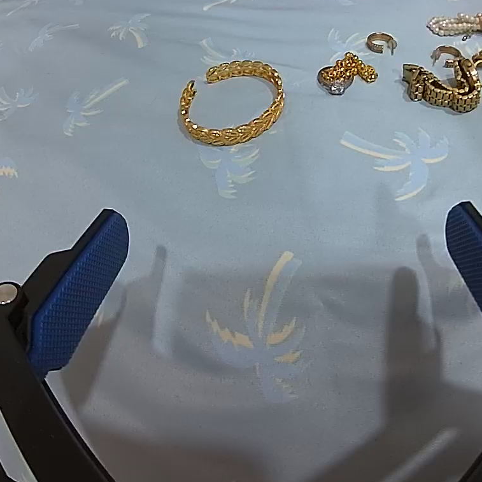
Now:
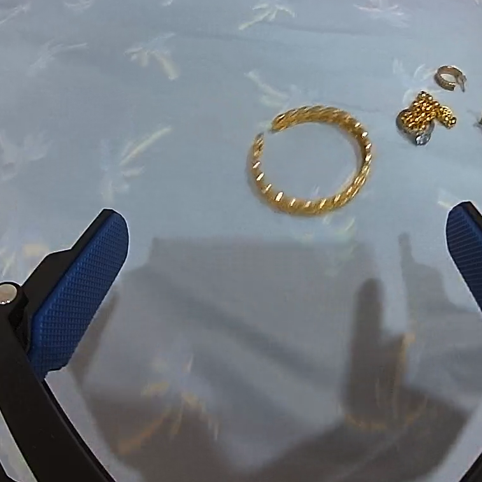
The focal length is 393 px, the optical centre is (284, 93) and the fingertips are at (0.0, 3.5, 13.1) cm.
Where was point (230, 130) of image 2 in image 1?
[175, 82]
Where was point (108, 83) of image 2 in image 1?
[89, 51]
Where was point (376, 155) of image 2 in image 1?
[291, 101]
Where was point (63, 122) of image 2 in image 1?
[48, 80]
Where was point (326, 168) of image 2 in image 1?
[244, 109]
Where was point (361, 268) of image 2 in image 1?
[254, 189]
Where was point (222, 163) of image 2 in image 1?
[161, 106]
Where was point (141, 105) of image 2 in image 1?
[110, 66]
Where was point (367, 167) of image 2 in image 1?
[277, 107]
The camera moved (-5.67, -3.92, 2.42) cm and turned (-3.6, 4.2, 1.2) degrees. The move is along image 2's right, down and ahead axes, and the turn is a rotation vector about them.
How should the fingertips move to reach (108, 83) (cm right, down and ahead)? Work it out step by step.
Match in image 1: (89, 51)
Lens distortion: too large to triangulate
Depth ≈ 23.8 cm
Right of the camera ≈ -11.4 cm
Down from the camera ≈ -0.7 cm
Offset = (right, down, depth) − fingertips = (-11.4, -0.7, 23.8) − (0.0, 3.5, 13.1) = (-11.4, -4.2, 10.7) cm
Would closing now pinch that exact spot? no
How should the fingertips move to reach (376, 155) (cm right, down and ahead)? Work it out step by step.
Match in image 1: (291, 101)
Lens distortion: small
With the camera's turn undone = (291, 101) rotated by (3.6, -4.2, -1.2) degrees = (262, 76)
Shift in x = 262 − 376 = -114 px
Pixels from centre = 262 − 284 = -22 px
Depth = (focal length × move right − pixels from centre × move ahead) / shift = (393 × (-5.67) − (-22) × 2.42) / (-114) = (-2228.31 − (-53.24)) / (-114) = -2175.07 / (-114) = 19.1 cm
Right of the camera ≈ 4.6 cm
Down from the camera ≈ 3.1 cm
Offset = (right, down, depth) − fingertips = (4.6, 3.1, 19.1) − (0.0, 3.5, 13.1) = (4.6, -0.4, 6.0) cm
Would closing now pinch that exact spot? no
